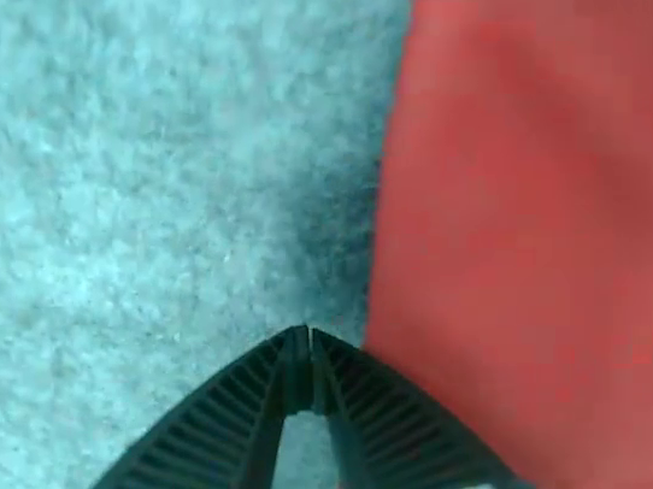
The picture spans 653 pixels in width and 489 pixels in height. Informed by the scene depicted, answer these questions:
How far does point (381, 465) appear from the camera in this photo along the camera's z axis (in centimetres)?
8.6

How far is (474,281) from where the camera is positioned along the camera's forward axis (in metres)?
0.114

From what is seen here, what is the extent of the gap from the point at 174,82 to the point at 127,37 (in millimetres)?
12

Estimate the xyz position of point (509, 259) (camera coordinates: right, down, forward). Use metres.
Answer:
(0.039, 0.003, 0.114)

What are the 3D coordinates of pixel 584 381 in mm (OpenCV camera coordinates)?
(58, 30, 120)

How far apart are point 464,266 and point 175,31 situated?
0.076 metres

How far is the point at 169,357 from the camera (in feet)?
0.441

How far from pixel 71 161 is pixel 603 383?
0.126 meters

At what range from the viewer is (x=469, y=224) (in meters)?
0.112

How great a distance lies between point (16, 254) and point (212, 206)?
46mm

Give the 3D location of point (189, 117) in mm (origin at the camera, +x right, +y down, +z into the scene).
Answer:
(-29, -27, 116)

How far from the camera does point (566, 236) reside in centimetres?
11.4

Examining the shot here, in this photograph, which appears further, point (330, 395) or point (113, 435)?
point (113, 435)

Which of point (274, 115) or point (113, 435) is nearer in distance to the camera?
point (274, 115)

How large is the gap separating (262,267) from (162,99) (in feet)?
0.139

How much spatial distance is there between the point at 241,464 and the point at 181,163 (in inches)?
2.51

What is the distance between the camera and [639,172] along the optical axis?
110 mm

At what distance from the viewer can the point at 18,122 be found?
11.5 cm

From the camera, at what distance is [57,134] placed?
4.57 inches

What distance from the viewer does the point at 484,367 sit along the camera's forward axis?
0.118 meters
